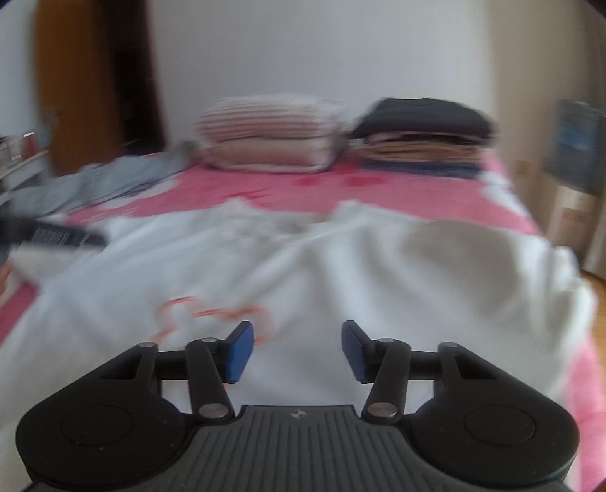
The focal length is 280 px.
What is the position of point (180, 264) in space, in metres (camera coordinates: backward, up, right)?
(-0.302, -0.020, -0.136)

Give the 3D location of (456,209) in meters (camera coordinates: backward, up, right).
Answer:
(-0.358, 0.052, 0.211)

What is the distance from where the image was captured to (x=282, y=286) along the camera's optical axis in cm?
24.8

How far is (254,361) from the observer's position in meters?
0.184

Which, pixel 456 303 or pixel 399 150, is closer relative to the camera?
pixel 456 303

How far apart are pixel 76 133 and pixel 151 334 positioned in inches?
92.68

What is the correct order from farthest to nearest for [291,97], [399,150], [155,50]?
1. [155,50]
2. [291,97]
3. [399,150]

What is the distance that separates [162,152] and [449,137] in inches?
26.20

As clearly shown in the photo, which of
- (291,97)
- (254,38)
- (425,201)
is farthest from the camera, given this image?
(254,38)

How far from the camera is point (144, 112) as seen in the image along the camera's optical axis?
2.256 m

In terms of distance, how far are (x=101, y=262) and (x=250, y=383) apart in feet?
0.934

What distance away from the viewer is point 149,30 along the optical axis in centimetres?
137.6

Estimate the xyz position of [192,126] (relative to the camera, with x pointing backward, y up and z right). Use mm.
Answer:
(-1700, 800, -727)

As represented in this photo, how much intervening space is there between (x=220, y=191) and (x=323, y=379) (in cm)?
40.7

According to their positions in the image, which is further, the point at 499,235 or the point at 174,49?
the point at 174,49

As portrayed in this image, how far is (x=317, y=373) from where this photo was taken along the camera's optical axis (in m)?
0.171

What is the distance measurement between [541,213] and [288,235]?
142.8 centimetres

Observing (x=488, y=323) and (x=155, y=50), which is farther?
(x=155, y=50)

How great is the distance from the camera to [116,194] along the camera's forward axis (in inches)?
21.91

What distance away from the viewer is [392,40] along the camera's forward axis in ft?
3.470

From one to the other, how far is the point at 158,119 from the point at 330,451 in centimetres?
222.9

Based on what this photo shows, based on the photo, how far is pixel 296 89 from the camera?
136.3cm

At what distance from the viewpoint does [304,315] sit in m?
0.213
